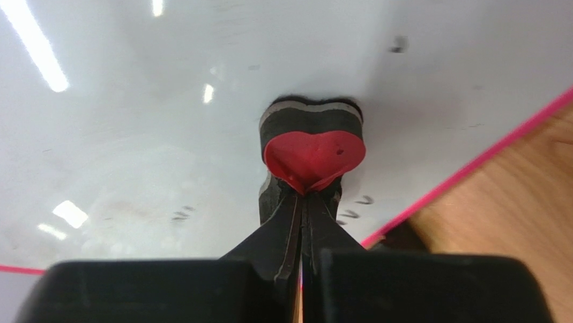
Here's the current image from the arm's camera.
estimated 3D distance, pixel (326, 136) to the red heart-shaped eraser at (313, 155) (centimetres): 1.0
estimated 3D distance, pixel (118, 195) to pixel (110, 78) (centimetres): 7.1
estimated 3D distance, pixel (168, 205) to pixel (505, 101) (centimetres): 17.2
